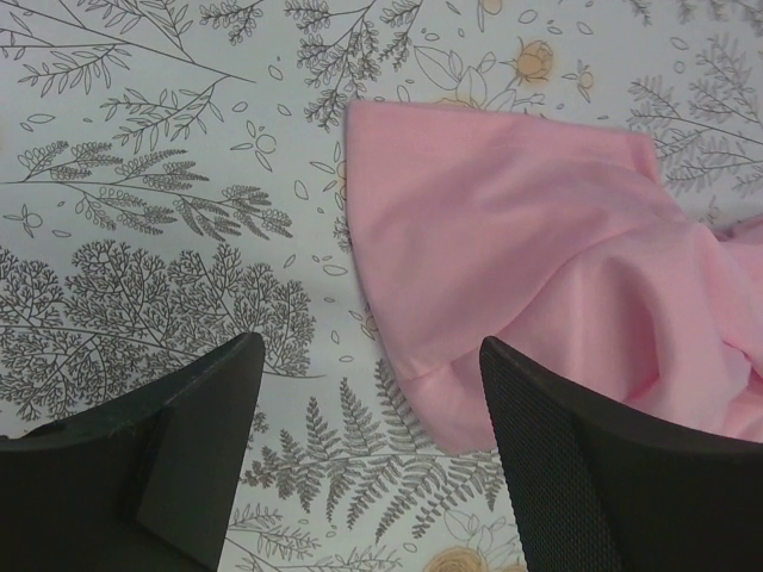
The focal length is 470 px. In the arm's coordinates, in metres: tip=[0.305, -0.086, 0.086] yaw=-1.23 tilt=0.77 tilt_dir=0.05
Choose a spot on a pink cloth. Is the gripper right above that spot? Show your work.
Pink cloth: at (533, 232)
Going straight down, the gripper lands at: (329, 306)
Error right in the picture ≈ 0.073 m
Error up in the picture ≈ 0.036 m
Picture right, in the arm's axes = (cos(yaw), sin(yaw)) = (cos(-1.23), sin(-1.23)) = (0.334, -0.942)
Picture up, in the arm's axes = (-sin(yaw), cos(yaw)) = (0.942, 0.334)
Move = error right · picture right + error up · picture up = 0.073 · (0.334, -0.942) + 0.036 · (0.942, 0.334) = (0.058, -0.057) m
Target = tip + move = (0.305, -0.086) + (0.058, -0.057) = (0.363, -0.143) m
Length of the move = √(0.058² + (-0.057)²) = 0.081 m
Lined up (within 0.02 m)? 0.081 ≥ 0.02, so no
